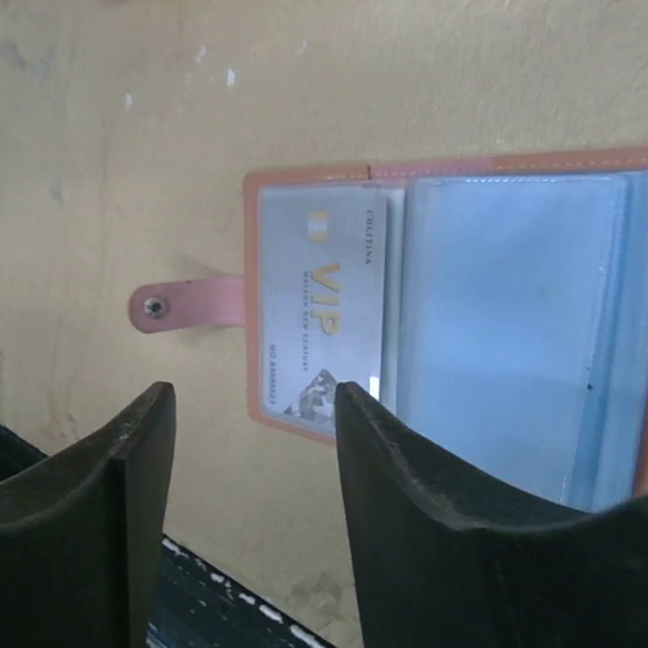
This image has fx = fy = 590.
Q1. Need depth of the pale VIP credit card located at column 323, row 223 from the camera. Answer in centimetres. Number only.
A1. 21.9

